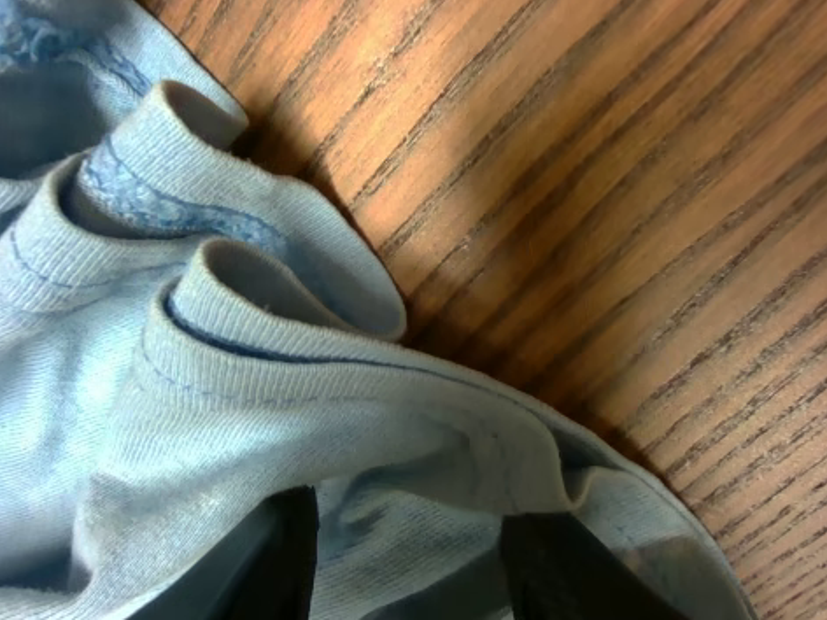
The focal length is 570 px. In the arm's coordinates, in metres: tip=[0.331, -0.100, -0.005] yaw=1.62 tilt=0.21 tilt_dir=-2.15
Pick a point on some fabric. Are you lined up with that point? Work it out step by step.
Fabric: pixel (130, 368)
Where the gripper would land: (407, 511)
Error right in the image: about -0.045 m
Error up in the image: about 0.024 m
Image right, in the arm's axes = (cos(yaw), sin(yaw)) = (cos(1.62), sin(1.62)) = (-0.049, 0.999)
Image up, in the arm's axes = (-sin(yaw), cos(yaw)) = (-0.999, -0.049)
Move = error right * image right + error up * image up = -0.045 * (-0.049, 0.999) + 0.024 * (-0.999, -0.049) = (-0.022, -0.046) m
Target = tip + move = (0.331, -0.100) + (-0.022, -0.046) = (0.309, -0.146) m
Length of the move = sqrt((-0.022)^2 + (-0.046)^2) = 0.051 m
Lined up (within 0.02 m)? 0.051 >= 0.02, so no
